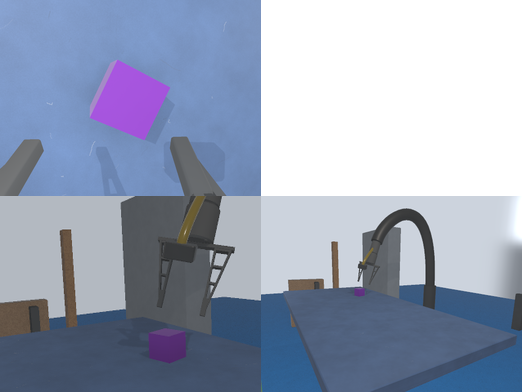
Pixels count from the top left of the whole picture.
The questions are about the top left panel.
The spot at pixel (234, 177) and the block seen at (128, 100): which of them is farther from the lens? the spot at pixel (234, 177)
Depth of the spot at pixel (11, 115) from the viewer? 0.135 meters
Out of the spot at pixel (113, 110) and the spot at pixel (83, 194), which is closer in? the spot at pixel (113, 110)
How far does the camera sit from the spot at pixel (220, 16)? 0.162 meters
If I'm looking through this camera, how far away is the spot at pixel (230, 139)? 0.185 meters
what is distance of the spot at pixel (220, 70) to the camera 0.170 meters
